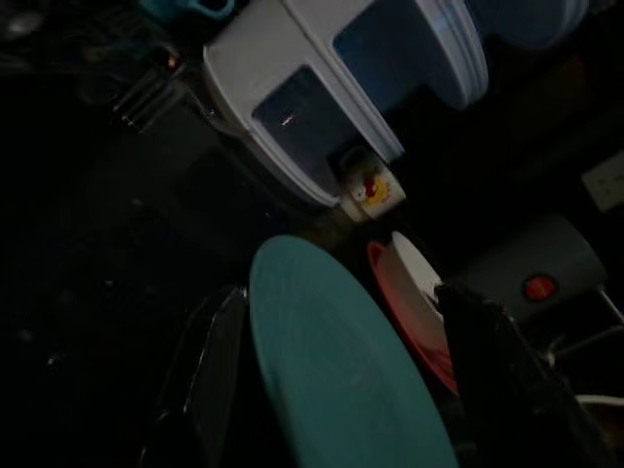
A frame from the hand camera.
Q: Need the farther of the spot at [448, 67] and the spot at [68, 211] from the camera.
A: the spot at [448, 67]
Q: Need the farther of the spot at [281, 296] and the spot at [268, 82] from the camera.
A: the spot at [268, 82]
Q: Need the farther of the spot at [537, 366] and the spot at [384, 377] from the camera.
A: the spot at [384, 377]
Q: Is the spot at [325, 422] nearer than 380 millimeters to the camera or not? (Y/N)
A: Y
Q: The spot at [384, 377] is how far from the spot at [281, 296]?
A: 128 millimeters
Q: How much is the distance from the spot at [537, 366] to the spot at [268, 82]?
A: 350 millimeters
